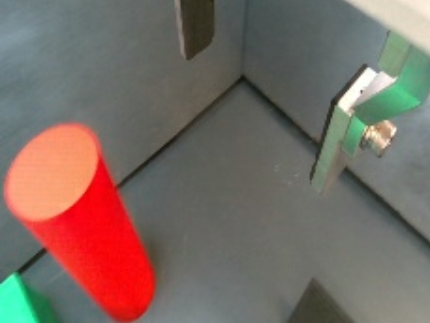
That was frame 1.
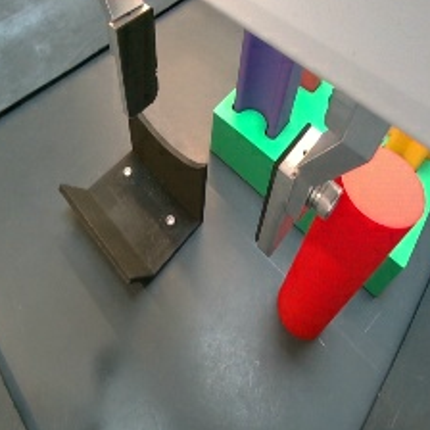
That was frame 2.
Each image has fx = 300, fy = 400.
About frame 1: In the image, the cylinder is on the left.
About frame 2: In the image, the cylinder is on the right.
